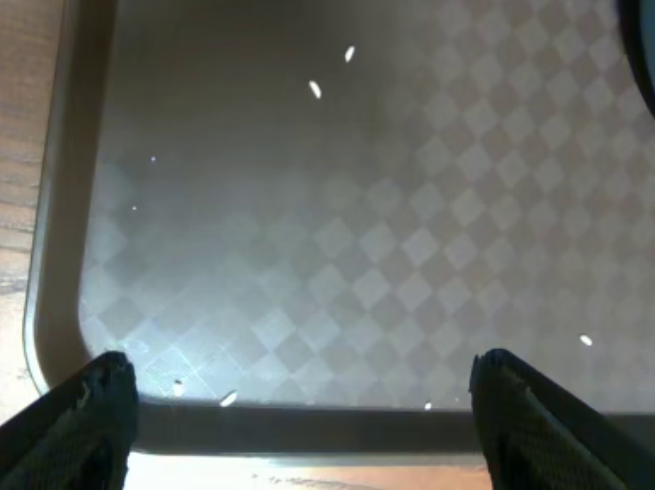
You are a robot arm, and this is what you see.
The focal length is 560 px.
From the tips of the fingers, how far forward along the approach axis is the brown tray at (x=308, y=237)?
Moving straight along its axis, the tool tip reaches the level of the brown tray after 10.1cm.
What's the lateral misalignment of the brown tray relative to the jaws?
The lateral shift required before the jaws line up with the brown tray is 0.4cm to the right.
